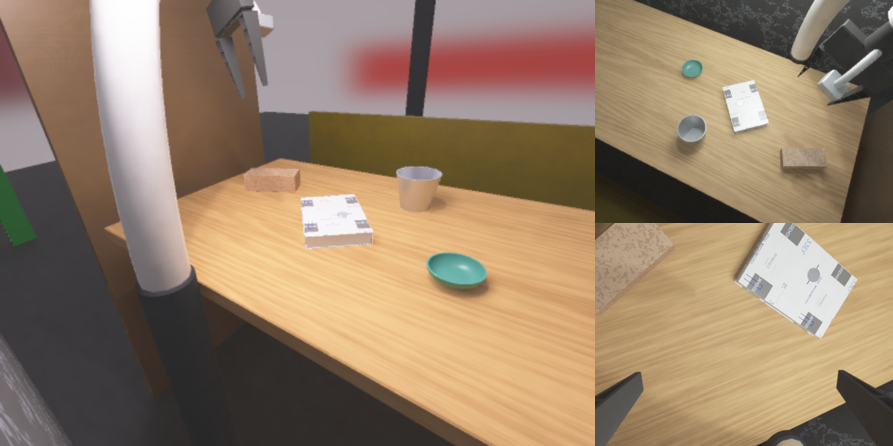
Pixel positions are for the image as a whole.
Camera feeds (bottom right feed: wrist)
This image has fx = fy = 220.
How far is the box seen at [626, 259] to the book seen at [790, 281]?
about 23.4 cm

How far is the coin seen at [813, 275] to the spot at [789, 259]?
about 4.9 cm

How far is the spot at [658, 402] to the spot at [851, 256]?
about 42.3 cm

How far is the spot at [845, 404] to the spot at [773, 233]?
about 70.2 cm

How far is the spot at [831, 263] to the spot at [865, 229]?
about 11.1 cm

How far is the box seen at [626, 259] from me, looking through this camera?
about 26.9 cm

